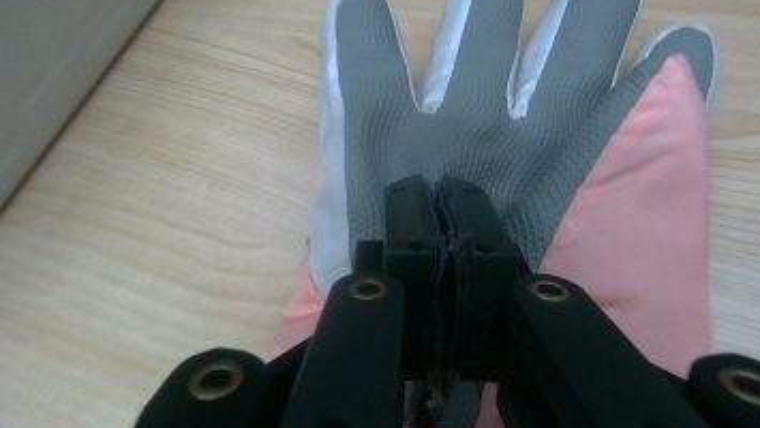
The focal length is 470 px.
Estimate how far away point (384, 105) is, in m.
0.164
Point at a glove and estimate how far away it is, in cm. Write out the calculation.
Position in the image: (579, 144)
Edge pixels: (323, 145), (708, 168)
Apparent size = sqrt((708 - 323)**2 + (168 - 145)**2) = 386 px
Actual size ~ 12.1 cm
Distance = focal length * actual size / apparent size = 470 * 12.1 / 386 = 14.7 cm
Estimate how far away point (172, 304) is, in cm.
15.9
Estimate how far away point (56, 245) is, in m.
0.177
